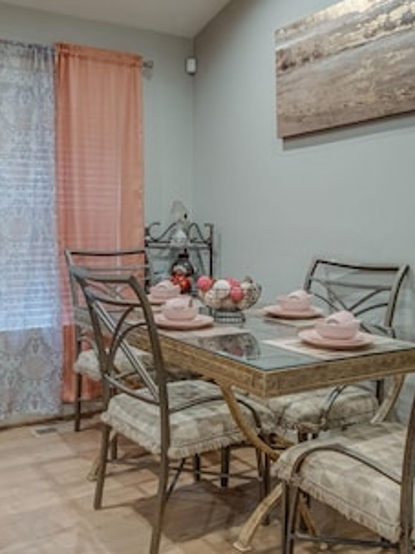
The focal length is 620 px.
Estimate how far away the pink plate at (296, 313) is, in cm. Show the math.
Edges: (262, 312), (324, 314)
Actual size ≈ 25.6 cm
Apparent size = √((324 - 262)² + (314 - 312)²) = 62 px
Distance from the camera = focal length · actual size / apparent size = 620 · 25.6 / 62 = 256.0 cm
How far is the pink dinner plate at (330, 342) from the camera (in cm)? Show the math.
Edges: (298, 339), (374, 341)
Actual size ≈ 24.5 cm
Apparent size = √((374 - 298)² + (341 - 339)²) = 76 px
Distance from the camera = focal length · actual size / apparent size = 620 · 24.5 / 76 = 199.9 cm
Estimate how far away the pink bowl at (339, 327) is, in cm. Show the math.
Edges: (313, 329), (361, 329)
Actual size ≈ 15.4 cm
Apparent size = 361 - 313 = 48 px
Distance from the camera = focal length · actual size / apparent size = 620 · 15.4 / 48 = 198.9 cm
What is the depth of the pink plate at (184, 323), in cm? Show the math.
Edges: (155, 322), (214, 322)
Actual size ≈ 22.0 cm
Apparent size = 214 - 155 = 59 px
Distance from the camera = focal length · actual size / apparent size = 620 · 22.0 / 59 = 231.2 cm
